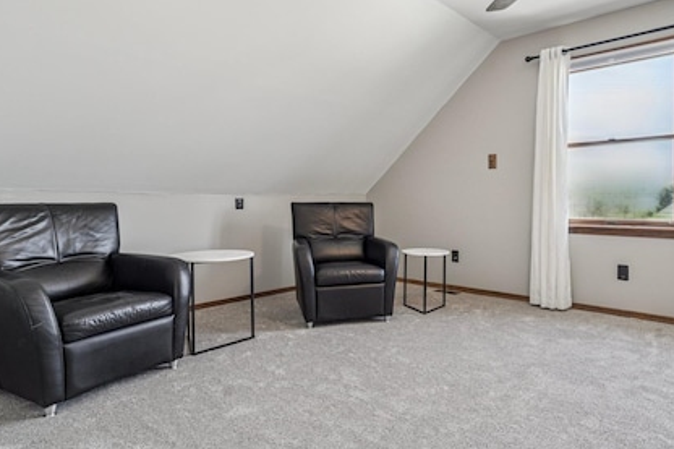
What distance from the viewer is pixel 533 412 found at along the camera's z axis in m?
1.87

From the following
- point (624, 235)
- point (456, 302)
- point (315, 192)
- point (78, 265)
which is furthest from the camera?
point (315, 192)

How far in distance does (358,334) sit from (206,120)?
194cm

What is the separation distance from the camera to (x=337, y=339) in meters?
3.04

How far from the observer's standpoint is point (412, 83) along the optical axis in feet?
13.1

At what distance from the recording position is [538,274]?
368cm

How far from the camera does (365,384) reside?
7.42 feet

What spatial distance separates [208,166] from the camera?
12.3ft

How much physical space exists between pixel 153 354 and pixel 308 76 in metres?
2.20

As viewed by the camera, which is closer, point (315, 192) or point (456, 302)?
point (456, 302)

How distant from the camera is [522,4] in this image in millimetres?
3213

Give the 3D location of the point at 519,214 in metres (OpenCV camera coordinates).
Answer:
(1.80, -0.10, 3.93)

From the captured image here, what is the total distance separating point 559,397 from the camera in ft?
6.55

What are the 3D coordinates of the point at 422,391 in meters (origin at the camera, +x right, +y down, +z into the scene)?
(0.45, 0.85, 2.15)

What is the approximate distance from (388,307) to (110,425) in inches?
78.5

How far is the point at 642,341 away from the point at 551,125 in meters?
1.89

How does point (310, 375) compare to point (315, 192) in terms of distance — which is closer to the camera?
point (310, 375)

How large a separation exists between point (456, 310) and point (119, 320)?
8.41 feet

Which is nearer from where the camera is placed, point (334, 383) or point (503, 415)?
point (503, 415)

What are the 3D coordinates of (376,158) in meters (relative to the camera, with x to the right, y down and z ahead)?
(0.49, -0.77, 4.87)

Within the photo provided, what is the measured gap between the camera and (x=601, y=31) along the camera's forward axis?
3.35 metres

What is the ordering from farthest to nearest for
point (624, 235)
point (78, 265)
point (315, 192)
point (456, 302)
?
point (315, 192) > point (456, 302) > point (624, 235) > point (78, 265)

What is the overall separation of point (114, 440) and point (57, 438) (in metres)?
0.23
